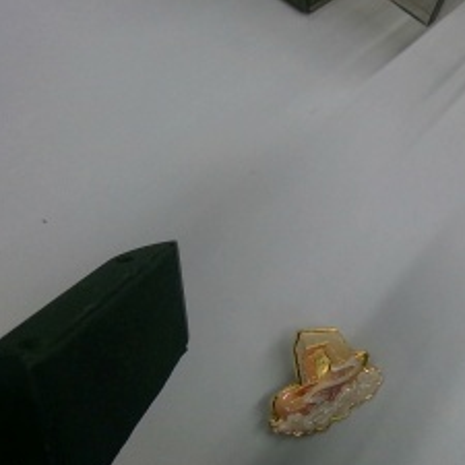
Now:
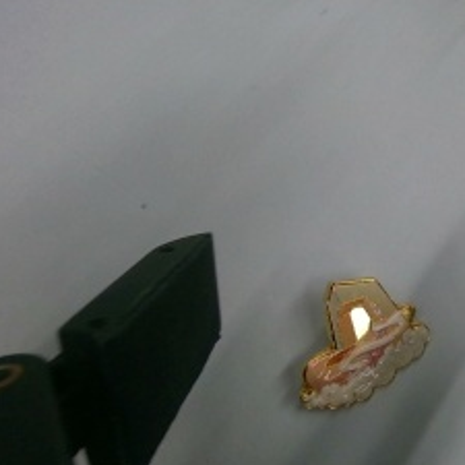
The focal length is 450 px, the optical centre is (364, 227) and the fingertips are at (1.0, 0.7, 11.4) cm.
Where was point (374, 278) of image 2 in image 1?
[335, 328]
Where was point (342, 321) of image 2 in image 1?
[306, 362]
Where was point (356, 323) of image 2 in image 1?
[317, 364]
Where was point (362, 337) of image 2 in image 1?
[323, 376]
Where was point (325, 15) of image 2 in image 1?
[314, 114]
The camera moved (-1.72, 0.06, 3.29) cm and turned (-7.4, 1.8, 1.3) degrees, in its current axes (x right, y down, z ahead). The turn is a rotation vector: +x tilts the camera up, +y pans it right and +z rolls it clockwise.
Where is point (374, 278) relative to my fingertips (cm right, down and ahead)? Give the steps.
Same point in image 1: (335, 328)
Lens distortion: small
With the camera's turn undone = (335, 328) rotated by (7.4, -1.8, -1.3) degrees = (323, 269)
Shift in x = 323 − 374 = -51 px
Pixels from centre = 323 − 364 = -41 px
Depth = (focal length × move right − pixels from centre × move ahead) ÷ shift = (450 × (-1.72) − (-41) × 3.29) ÷ (-51) = (-774 − (-134.89)) ÷ (-51) = -639.11 ÷ (-51) = 12.5 cm
Right of the camera = (x − centre x) × depth ÷ focal length = (374 − 364) × 12.5 ÷ 450 = 0.3 cm
Down from the camera = (y − centre y) × depth ÷ focal length = (278 − 227) × 12.5 ÷ 450 = 1.4 cm
From the fingertips = (right, down, depth) − fingertips = (0.3, 1.4, 12.5) − (1.0, 0.7, 11.4) = (-0.7, 0.7, 1.1) cm
Between the fingers? maybe
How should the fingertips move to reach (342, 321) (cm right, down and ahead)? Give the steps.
Same point in image 1: (306, 362)
Lens distortion: small
With the camera's turn undone = (306, 362) rotated by (7.4, -1.8, -1.3) degrees = (296, 303)
Shift in x = 296 − 342 = -46 px
Pixels from centre = 296 − 364 = -68 px
Depth = (focal length × move right − pixels from centre × move ahead) ÷ shift = (450 × (-1.72) − (-68) × 3.29) ÷ (-46) = (-774 − (-223.72)) ÷ (-46) = -550.28 ÷ (-46) = 12.0 cm
Right of the camera = (x − centre x) × depth ÷ focal length = (342 − 364) × 12.0 ÷ 450 = -0.6 cm
Down from the camera = (y − centre y) × depth ÷ focal length = (321 − 227) × 12.0 ÷ 450 = 2.5 cm
From the fingertips = (right, down, depth) − fingertips = (-0.6, 2.5, 12.0) − (1.0, 0.7, 11.4) = (-1.6, 1.8, 0.6) cm
Between the fingers? no
